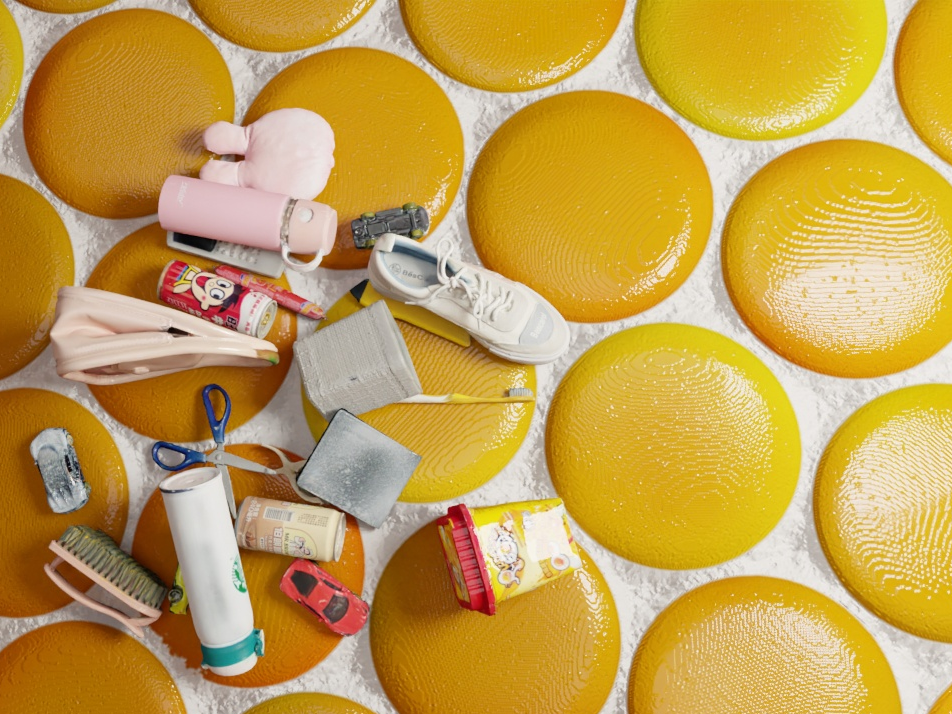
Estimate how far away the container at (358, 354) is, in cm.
101.5
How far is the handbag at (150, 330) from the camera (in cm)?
101.1
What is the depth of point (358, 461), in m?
1.004
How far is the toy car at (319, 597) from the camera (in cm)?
102.2
